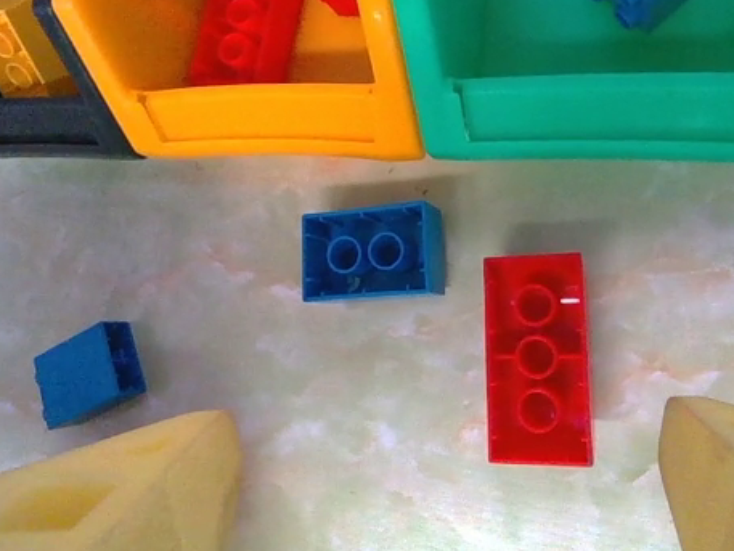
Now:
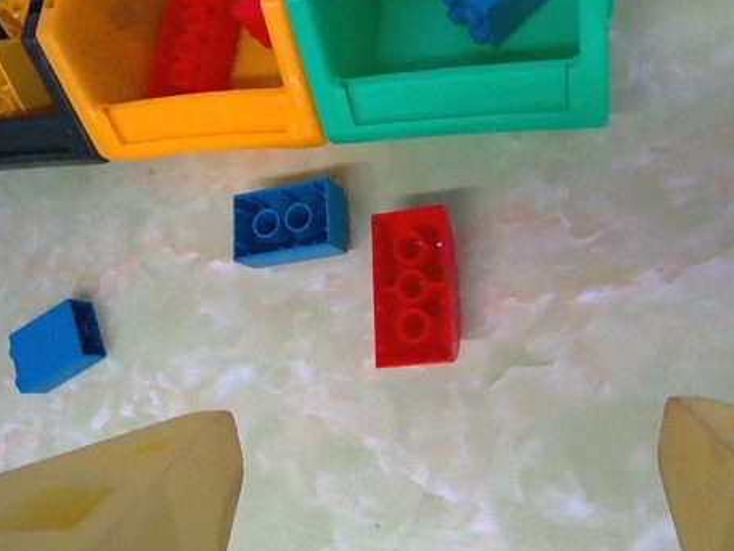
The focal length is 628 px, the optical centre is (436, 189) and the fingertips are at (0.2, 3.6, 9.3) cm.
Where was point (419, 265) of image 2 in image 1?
[547, 330]
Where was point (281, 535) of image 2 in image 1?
out of view
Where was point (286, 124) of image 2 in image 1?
[375, 132]
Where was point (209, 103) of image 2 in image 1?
[275, 98]
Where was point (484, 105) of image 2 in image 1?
[650, 127]
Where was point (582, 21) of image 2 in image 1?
out of view
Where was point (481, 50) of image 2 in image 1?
[628, 37]
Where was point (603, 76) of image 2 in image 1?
out of view
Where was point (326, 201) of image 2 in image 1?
[423, 233]
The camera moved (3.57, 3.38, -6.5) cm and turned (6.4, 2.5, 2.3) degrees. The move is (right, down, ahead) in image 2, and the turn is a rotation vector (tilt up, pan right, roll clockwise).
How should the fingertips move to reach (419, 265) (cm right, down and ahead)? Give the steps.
Same point in image 1: (547, 330)
Lens distortion: small
Corrected for the turn = (547, 330) rotated by (-6.4, -2.5, -2.3) degrees = (529, 400)
Shift in y = 400 − 265 = 135 px
Pixels from centre = 400 − 189 = 211 px
Depth = (focal length × move down − pixels from centre × move ahead) ÷ shift = (628 × 3.38 − 211 × (-6.5)) ÷ 135 = (2122.64 − (-1371.5)) ÷ 135 = 3494.14 ÷ 135 = 25.9 cm
Right of the camera = (x − centre x) × depth ÷ focal length = (419 − 436) × 25.9 ÷ 628 = -0.7 cm
Down from the camera = (y − centre y) × depth ÷ focal length = (265 − 189) × 25.9 ÷ 628 = 3.1 cm
Offset = (right, down, depth) − fingertips = (-0.7, 3.1, 25.9) − (0.2, 3.6, 9.3) = (-0.9, -0.5, 16.6) cm
Between the fingers? no
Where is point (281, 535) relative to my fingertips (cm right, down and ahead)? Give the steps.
Same point in image 1: out of view, so can't triangulate
Estimated depth ≈ 26.1 cm
Right of the camera ≈ -6.5 cm
Down from the camera ≈ 14.6 cm
Offset = (right, down, depth) − fingertips = (-6.5, 14.6, 26.1) − (0.2, 3.6, 9.3) = (-6.7, 11.0, 16.8) cm
Between the fingers? no
